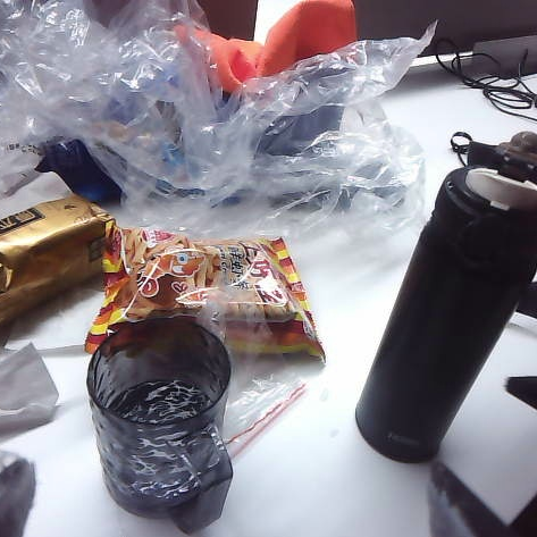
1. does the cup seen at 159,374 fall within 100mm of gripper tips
no
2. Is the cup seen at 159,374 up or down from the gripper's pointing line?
down
